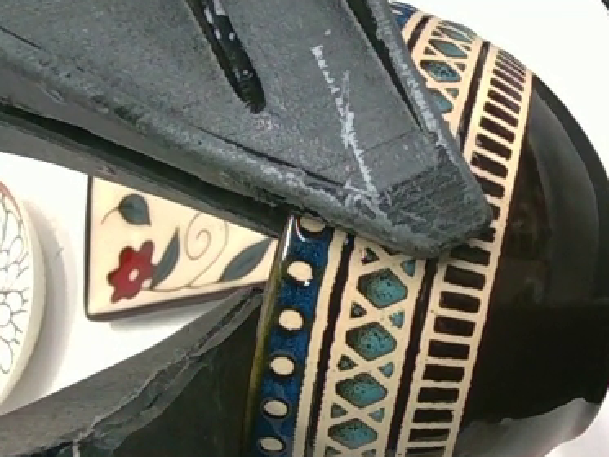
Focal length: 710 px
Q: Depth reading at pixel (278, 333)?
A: Depth: 4.4 inches.
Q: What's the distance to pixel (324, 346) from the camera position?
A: About 4.3 inches.
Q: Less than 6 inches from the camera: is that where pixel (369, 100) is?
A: yes
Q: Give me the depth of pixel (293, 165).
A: Pixel (293, 165) sits about 4.0 inches away.
